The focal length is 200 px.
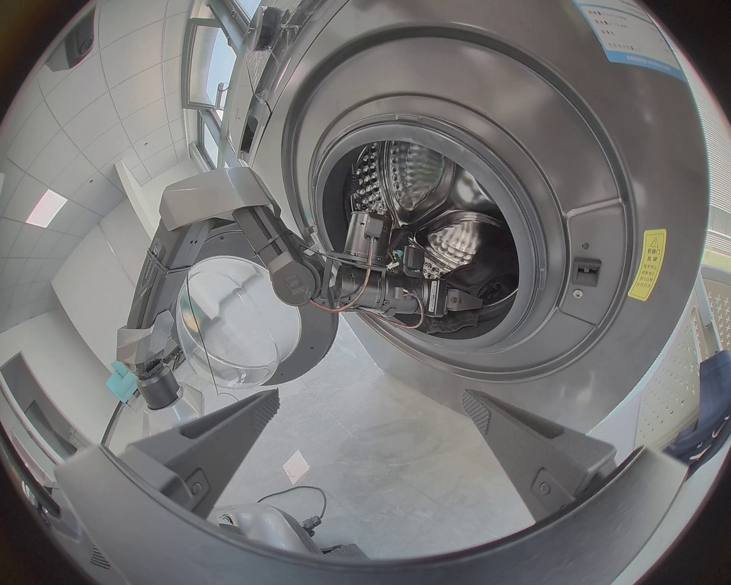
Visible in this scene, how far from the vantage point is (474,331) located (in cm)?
25.7

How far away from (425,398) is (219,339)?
56.3 centimetres

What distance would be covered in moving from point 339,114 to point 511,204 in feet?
0.580

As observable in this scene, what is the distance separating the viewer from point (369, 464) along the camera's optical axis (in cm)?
43.0

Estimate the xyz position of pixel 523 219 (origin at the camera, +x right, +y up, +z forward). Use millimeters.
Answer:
(112, 52, 113)

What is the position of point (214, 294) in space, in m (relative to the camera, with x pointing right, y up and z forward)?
(-0.301, -0.004, 0.334)

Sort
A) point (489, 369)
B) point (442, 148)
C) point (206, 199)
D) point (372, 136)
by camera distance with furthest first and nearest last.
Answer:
point (489, 369), point (206, 199), point (372, 136), point (442, 148)

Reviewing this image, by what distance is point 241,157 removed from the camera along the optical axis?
0.320 metres

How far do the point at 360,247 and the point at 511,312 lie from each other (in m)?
0.178

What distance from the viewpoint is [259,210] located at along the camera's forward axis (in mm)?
205

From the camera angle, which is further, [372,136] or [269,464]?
[269,464]

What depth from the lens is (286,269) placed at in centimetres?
21.6

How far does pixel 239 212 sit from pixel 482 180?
24.3cm

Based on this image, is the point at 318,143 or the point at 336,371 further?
the point at 336,371

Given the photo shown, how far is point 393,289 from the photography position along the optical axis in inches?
9.53

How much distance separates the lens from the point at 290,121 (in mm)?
187

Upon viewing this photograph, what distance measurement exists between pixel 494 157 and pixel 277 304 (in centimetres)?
39.2

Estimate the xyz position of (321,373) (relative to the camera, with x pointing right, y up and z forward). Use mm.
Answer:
(-191, -349, 801)

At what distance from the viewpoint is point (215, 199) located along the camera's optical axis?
17.5 cm

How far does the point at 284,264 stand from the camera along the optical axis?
214 mm

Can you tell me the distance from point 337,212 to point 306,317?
0.741 feet

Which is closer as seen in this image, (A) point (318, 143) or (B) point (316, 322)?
(A) point (318, 143)

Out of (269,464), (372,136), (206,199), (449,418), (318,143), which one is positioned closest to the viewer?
(372,136)
